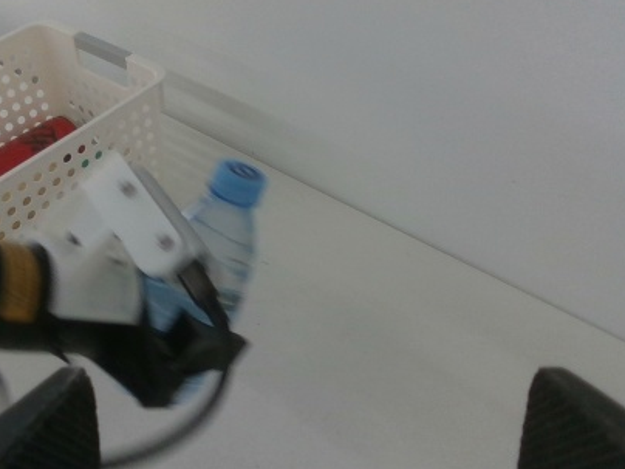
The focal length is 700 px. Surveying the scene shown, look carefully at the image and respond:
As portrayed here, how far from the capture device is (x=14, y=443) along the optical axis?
87 mm

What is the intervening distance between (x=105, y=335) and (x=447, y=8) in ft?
1.110

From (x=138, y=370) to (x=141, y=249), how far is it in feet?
0.227

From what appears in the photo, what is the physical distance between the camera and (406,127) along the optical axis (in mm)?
616

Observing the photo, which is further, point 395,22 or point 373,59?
point 373,59

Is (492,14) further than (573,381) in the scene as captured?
Yes

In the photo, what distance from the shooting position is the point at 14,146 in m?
0.708

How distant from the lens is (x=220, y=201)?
0.402 m

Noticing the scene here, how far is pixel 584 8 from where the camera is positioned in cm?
45.6

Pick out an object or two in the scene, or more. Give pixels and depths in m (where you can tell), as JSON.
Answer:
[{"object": "red can", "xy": [10, 157]}, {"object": "bottle", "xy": [221, 242], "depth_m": 0.409}]

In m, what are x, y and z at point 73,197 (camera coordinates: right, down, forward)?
(-0.121, -0.019, 0.349)

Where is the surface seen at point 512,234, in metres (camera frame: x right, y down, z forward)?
(0.172, 0.000, 0.614)

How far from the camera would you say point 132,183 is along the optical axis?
1.090 feet

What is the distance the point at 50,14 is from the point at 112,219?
0.645 m

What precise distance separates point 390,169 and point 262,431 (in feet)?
0.880

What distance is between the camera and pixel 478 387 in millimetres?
578

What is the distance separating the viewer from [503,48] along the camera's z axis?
509 mm

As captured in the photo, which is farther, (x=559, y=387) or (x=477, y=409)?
(x=477, y=409)
